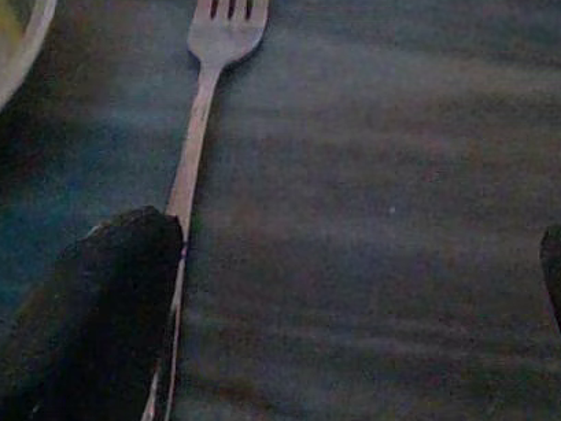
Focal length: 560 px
Operator: Identify whichever of pixel (261, 324) and pixel (504, 26) lies farther from the camera.
Robot: Pixel (504, 26)
Operator: How far is pixel (261, 324) located from pixel (504, 26)? A rough figure will do. Spell it out.
Robot: Eleven centimetres
Operator: Distance from pixel (191, 130) to pixel (253, 67)? A rough figure will do. Spell it out.
Robot: Three centimetres
Operator: Pixel (253, 67) and pixel (189, 405): which is further from the camera?
Robot: Pixel (253, 67)
Operator: What distance separates pixel (172, 40) from the camera? A rough figure will do. Spell it out.
Robot: Sixteen centimetres
Operator: Quick one: depth of pixel (191, 130)? A rough figure will do. Spell it out.
Robot: Fourteen centimetres
Operator: Give me the depth of pixel (150, 55). A rough figure will do. Spell it out.
Robot: Fifteen centimetres
